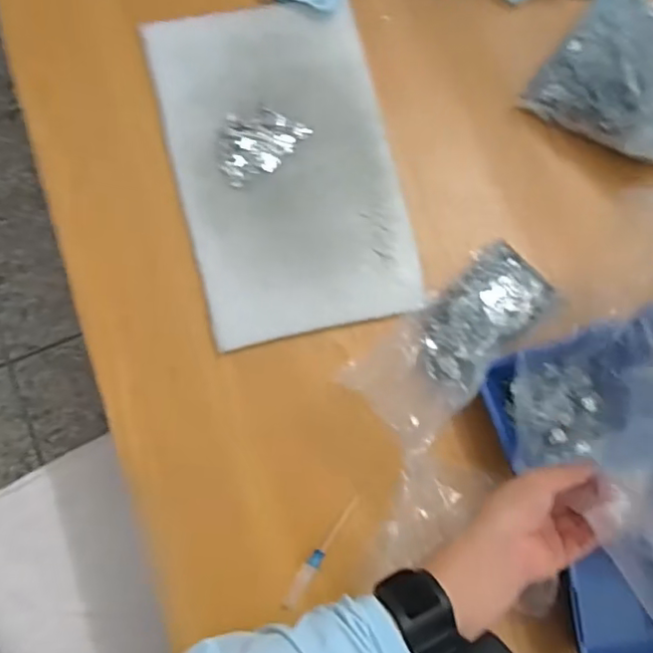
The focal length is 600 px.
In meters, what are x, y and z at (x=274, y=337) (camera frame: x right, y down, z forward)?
(-0.048, 0.011, 0.549)

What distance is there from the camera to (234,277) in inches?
21.72

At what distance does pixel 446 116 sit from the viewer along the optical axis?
2.010ft

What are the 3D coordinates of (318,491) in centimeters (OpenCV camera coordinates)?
(-0.7, 14.7, 52.7)

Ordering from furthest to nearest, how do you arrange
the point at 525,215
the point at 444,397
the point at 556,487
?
the point at 525,215, the point at 444,397, the point at 556,487

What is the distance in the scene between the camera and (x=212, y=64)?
0.592 meters

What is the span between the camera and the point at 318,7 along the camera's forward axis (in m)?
0.600

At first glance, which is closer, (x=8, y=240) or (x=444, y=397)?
(x=444, y=397)

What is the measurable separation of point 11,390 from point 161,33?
35.32 inches

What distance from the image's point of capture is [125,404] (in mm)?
533

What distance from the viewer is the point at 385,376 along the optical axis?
480 mm

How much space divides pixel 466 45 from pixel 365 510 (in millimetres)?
481

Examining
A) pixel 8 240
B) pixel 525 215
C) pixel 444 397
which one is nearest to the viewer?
pixel 444 397

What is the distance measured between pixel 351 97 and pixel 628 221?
30.1 cm

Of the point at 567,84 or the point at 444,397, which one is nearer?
the point at 444,397

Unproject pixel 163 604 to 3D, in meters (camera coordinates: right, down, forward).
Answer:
(-0.135, 0.232, 0.493)

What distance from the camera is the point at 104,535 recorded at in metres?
0.731

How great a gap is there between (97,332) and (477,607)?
1.277 ft

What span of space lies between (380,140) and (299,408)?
0.274m

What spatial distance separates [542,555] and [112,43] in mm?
602

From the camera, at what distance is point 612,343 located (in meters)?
0.460

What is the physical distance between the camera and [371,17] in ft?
2.028

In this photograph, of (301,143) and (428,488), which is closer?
(428,488)
